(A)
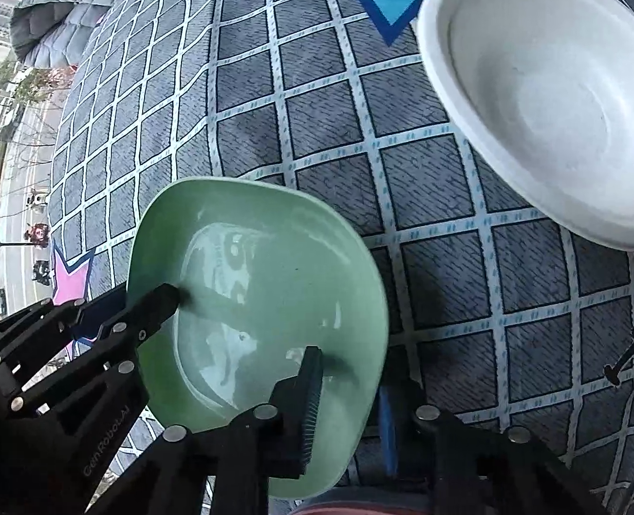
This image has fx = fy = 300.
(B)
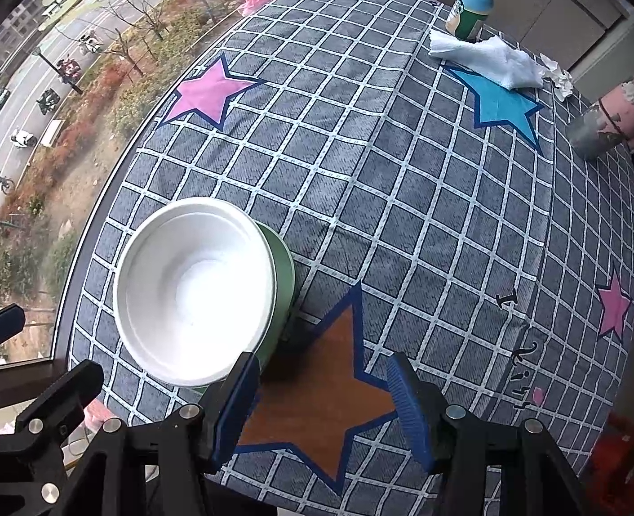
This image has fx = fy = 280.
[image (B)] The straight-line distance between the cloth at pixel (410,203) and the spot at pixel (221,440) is 23.5 cm.
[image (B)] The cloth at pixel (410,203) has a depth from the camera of 24.2 cm.
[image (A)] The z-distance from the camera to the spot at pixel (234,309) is 14.1 cm.
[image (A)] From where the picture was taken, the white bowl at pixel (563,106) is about 9.2 cm away.
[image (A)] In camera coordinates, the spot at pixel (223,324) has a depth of 14.3 cm.
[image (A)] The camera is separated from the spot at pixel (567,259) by 9.4 cm.
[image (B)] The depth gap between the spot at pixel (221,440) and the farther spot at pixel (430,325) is 16.3 cm.
